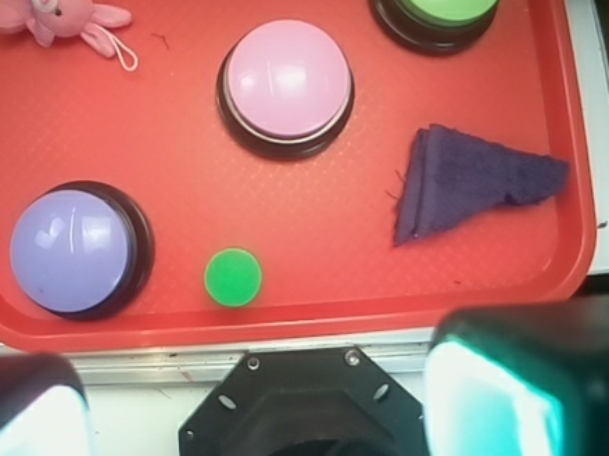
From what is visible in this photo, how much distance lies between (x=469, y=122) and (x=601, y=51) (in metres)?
0.13

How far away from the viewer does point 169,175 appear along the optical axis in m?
0.29

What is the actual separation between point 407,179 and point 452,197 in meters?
0.03

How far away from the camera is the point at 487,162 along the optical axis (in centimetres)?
29.7

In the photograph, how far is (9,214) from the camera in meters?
0.28

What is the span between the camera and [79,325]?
276mm

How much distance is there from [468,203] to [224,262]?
16.0 cm

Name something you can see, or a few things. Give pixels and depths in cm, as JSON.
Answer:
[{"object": "bunny", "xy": [50, 9], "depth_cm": 25.6}]

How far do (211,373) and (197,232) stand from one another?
0.09 m

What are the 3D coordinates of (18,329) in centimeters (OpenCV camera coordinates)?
(-17.7, 6.3, 26.7)

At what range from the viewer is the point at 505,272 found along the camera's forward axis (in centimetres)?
30.5

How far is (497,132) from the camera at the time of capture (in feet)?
1.02

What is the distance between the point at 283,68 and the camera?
265 mm

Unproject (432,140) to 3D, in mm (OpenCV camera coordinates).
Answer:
(81, -55, 293)

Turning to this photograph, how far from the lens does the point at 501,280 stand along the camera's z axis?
30.5 cm
